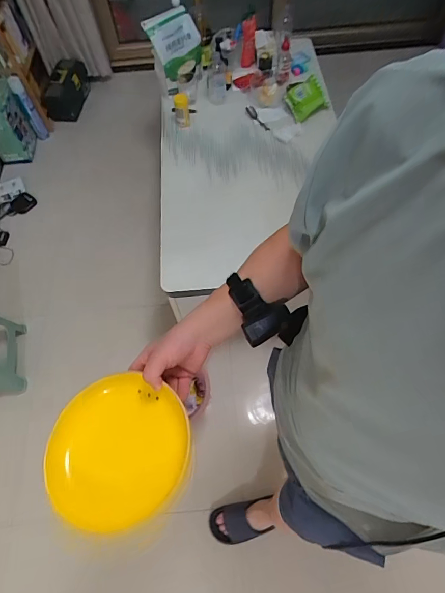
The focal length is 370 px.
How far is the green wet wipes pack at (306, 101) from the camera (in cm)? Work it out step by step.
Edge pixels: (287, 107), (322, 88)
Real size ≈ 13.3 cm
Size in the image = √((322 − 287)² + (107 − 88)²) = 40 px
Distance = focal length × real size ÷ size in the image = 370 × 13.3 ÷ 40 = 123.0 cm
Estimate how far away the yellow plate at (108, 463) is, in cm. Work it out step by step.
Edge pixels: (117, 373), (117, 534)
Real size ≈ 21.8 cm
Size in the image = 534 − 373 = 161 px
Distance = focal length × real size ÷ size in the image = 370 × 21.8 ÷ 161 = 50.1 cm
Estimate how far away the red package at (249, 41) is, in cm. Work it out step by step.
Edge pixels: (250, 16), (247, 68)
Real size ≈ 17.1 cm
Size in the image = √((250 − 247)² + (68 − 16)²) = 52 px
Distance = focal length × real size ÷ size in the image = 370 × 17.1 ÷ 52 = 121.7 cm
